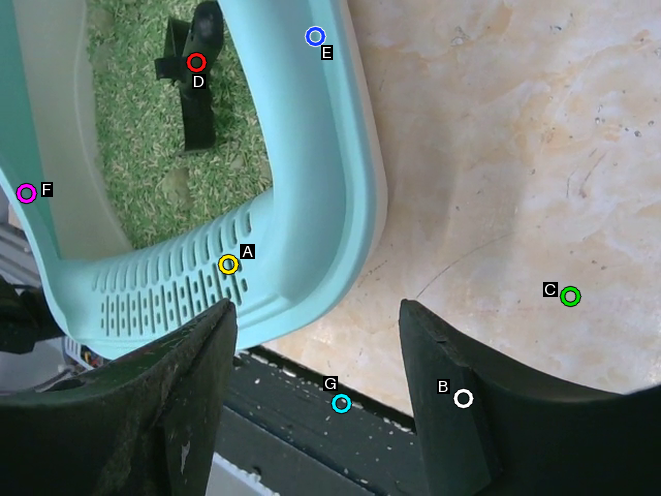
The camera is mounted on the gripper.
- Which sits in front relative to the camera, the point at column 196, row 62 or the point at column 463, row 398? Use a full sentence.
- Depth-wise, of the point at column 196, row 62 and the point at column 463, row 398, the nearer is the point at column 463, row 398.
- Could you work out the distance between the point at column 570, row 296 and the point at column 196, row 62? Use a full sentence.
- The estimated distance from the point at column 196, row 62 to the point at column 570, row 296 is 10.3 inches.
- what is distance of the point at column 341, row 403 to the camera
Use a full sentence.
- Along the camera's viewing axis, the point at column 341, row 403 is 12.9 inches out.
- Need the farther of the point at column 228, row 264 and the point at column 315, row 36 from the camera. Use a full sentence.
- Between the point at column 228, row 264 and the point at column 315, row 36, the one lying at greater depth is the point at column 228, row 264.
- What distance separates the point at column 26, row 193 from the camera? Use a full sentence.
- The camera depth at the point at column 26, row 193 is 13.7 inches.
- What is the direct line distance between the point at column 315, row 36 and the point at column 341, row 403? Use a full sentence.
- Going straight from the point at column 315, row 36 to the point at column 341, row 403 covers 10.3 inches.
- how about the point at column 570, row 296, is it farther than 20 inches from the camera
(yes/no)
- no
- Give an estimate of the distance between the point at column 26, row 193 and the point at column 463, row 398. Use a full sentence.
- Measured in 3D, the distance from the point at column 26, row 193 to the point at column 463, row 398 is 15.8 inches.
